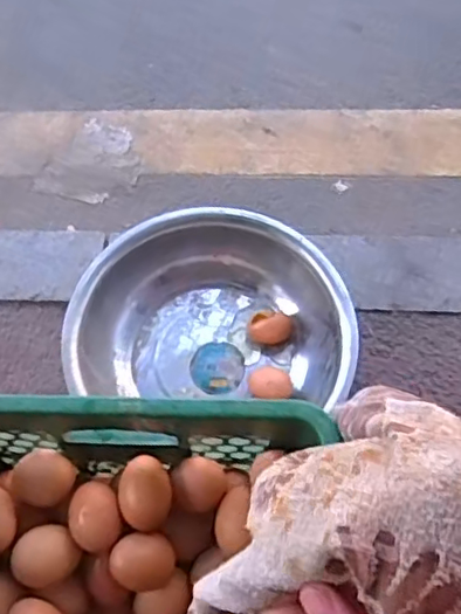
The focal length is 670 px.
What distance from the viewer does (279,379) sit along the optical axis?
822mm

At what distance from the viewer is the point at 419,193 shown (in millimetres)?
1026

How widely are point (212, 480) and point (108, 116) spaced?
0.76 m

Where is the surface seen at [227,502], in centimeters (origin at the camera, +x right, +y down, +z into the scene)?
(-0.3, 14.7, 54.3)

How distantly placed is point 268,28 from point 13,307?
2.322ft

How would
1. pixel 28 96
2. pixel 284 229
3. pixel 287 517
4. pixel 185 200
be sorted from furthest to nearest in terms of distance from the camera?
pixel 28 96 → pixel 185 200 → pixel 284 229 → pixel 287 517

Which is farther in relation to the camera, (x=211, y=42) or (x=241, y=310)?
(x=211, y=42)

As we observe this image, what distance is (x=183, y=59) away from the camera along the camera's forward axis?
3.915ft

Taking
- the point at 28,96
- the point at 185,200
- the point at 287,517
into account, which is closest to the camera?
the point at 287,517

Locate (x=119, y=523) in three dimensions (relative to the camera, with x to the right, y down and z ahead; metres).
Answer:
(-0.084, 0.158, 0.523)

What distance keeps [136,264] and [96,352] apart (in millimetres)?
122

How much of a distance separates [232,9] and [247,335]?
0.71 metres

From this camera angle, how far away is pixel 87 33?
121.4 cm

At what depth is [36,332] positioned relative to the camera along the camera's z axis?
90.0 centimetres

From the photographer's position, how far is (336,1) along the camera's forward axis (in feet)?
4.04

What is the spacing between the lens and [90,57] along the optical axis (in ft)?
3.87

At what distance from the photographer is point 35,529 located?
1.722 ft

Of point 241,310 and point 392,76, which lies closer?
point 241,310

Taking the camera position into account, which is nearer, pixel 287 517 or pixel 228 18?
pixel 287 517

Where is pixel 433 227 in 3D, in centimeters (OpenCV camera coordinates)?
(29.5, -12.0, 98.5)

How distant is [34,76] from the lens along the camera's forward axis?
3.880 feet

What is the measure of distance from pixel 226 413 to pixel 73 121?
792 millimetres

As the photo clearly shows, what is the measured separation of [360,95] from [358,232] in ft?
0.93
